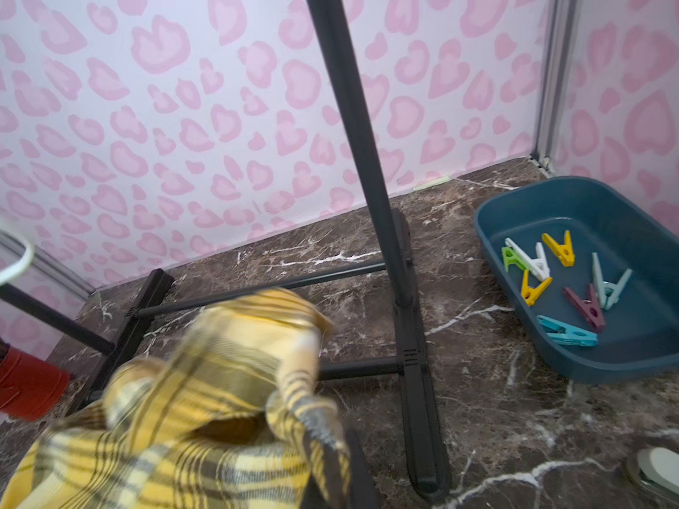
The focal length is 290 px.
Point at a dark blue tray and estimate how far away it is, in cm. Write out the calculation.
Location: (637, 211)
Edges: (583, 177), (649, 377)
Span in pixels = sqrt((649 - 583)^2 + (377 - 177)^2) = 211 px
Actual span: about 24.3 cm
Distance = focal length * actual span / span in pixels = 290 * 24.3 / 211 = 33.4 cm
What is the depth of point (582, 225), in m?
0.399
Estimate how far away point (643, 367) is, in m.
0.238
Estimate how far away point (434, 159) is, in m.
0.590
